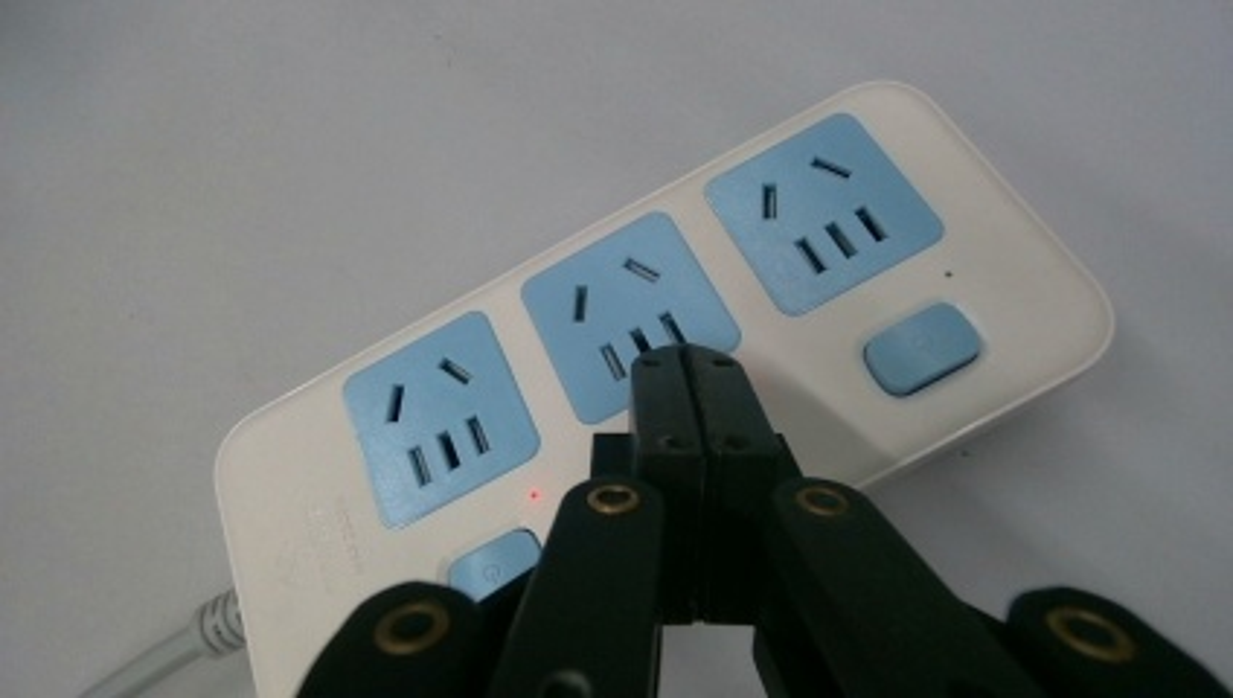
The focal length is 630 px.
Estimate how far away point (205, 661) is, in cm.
14.9
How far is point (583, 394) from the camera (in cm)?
11.8
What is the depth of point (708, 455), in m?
0.072
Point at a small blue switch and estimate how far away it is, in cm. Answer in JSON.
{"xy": [926, 344], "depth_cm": 10.8}
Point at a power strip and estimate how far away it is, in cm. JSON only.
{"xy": [844, 257], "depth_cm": 11.6}
